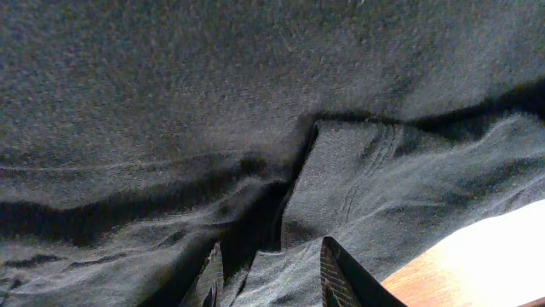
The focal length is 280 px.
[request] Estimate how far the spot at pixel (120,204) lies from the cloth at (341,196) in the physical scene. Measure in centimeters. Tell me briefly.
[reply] Estimated: 6.8 cm.
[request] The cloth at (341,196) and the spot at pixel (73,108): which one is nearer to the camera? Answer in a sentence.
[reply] The spot at pixel (73,108) is closest.
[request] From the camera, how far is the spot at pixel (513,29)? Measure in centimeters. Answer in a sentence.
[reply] The depth is 7.2 cm.
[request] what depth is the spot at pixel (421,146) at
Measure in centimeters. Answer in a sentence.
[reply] The spot at pixel (421,146) sits about 8.1 cm away.
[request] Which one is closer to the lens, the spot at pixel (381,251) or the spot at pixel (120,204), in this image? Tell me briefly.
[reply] the spot at pixel (120,204)
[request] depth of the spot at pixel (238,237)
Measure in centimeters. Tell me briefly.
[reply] About 10.2 cm from the camera.
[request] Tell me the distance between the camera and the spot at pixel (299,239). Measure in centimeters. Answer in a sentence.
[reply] The spot at pixel (299,239) sits about 9.3 cm away.
